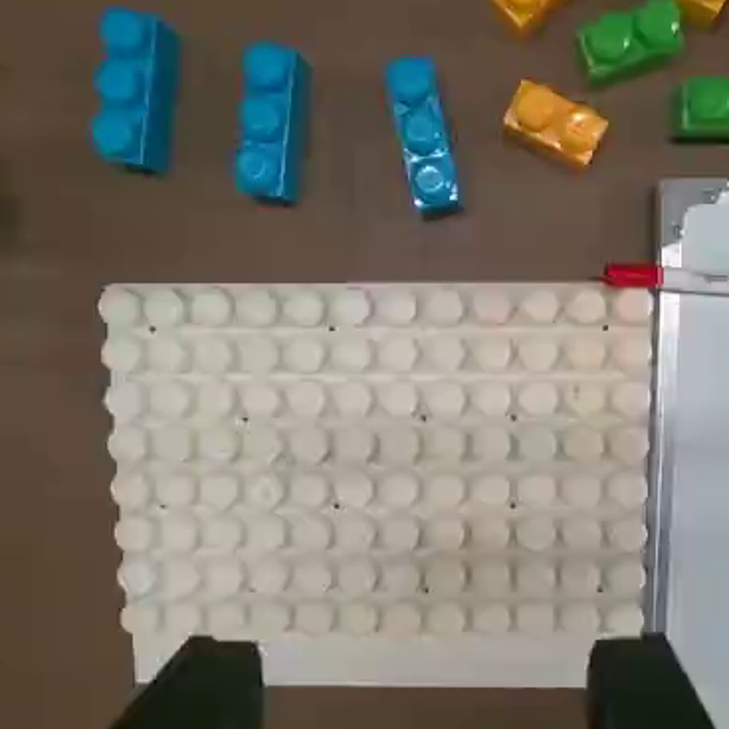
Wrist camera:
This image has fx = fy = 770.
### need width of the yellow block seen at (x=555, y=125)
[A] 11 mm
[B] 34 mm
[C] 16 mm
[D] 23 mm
[B]

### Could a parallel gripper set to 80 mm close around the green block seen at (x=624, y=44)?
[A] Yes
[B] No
[A]

